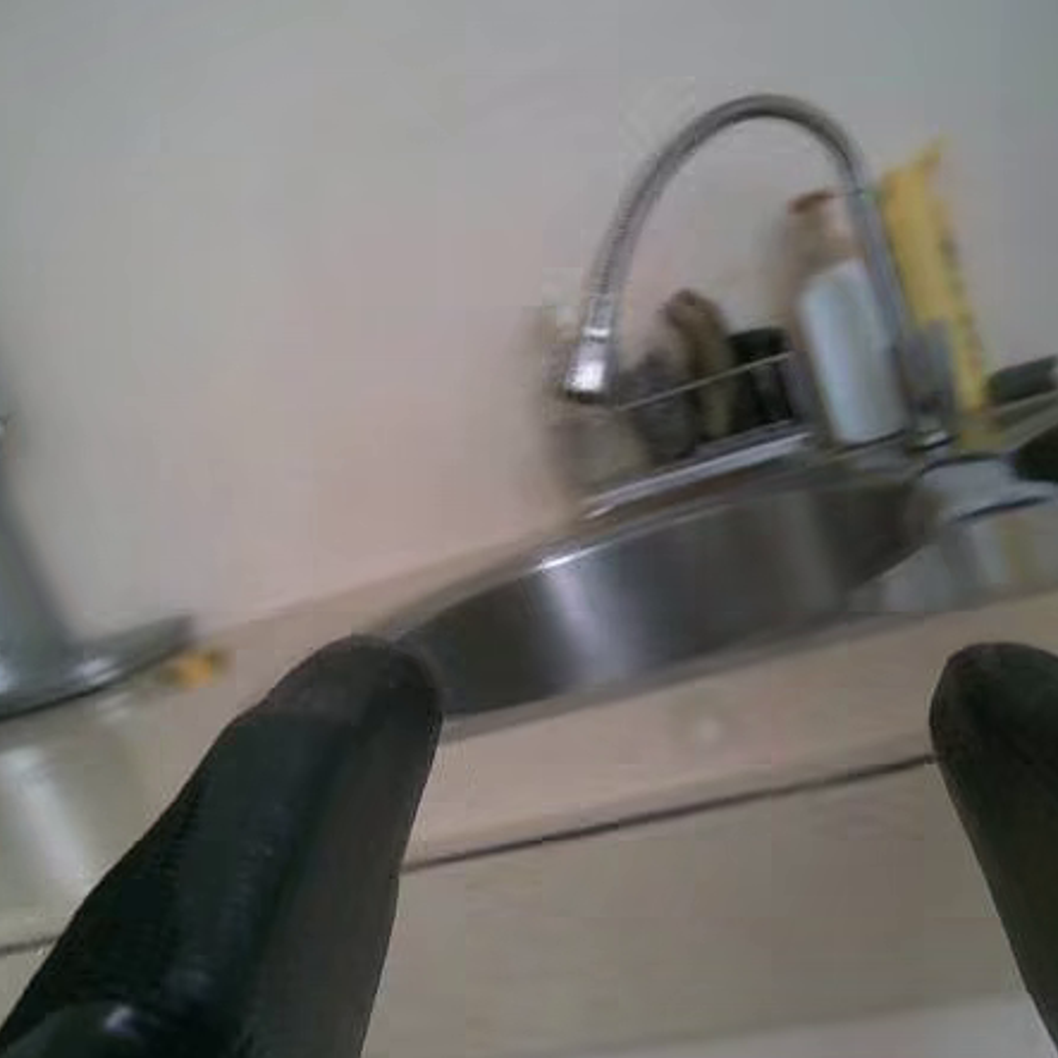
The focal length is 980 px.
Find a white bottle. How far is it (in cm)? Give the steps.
Position in the image: (844, 335)
Edge pixels: (800, 196), (875, 441)
Apparent size = √((875 − 800)² + (441 − 196)²) = 256 px
True size ≈ 18.8 cm
Depth = focal length × true size ÷ apparent size = 980 × 18.8 ÷ 256 = 72.0 cm
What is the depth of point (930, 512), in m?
0.532
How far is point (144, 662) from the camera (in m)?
0.836
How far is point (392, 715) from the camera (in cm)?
8.8
